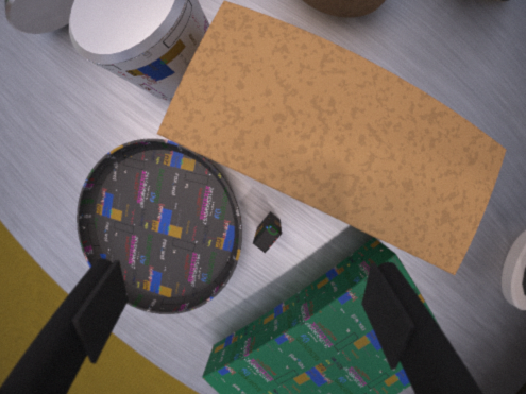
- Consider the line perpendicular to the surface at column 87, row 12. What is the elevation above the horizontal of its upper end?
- about 90 degrees
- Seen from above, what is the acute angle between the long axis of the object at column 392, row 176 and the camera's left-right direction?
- about 25 degrees
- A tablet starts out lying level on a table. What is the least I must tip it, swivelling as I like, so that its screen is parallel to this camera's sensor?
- about 6 degrees
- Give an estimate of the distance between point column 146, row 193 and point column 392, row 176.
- about 0.19 m
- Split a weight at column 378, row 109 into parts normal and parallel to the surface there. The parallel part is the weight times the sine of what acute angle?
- about 0 degrees
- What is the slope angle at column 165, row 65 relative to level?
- about 90 degrees
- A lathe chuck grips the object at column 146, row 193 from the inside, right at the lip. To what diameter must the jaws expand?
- about 0.14 m
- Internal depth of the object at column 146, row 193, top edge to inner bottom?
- about 0.02 m
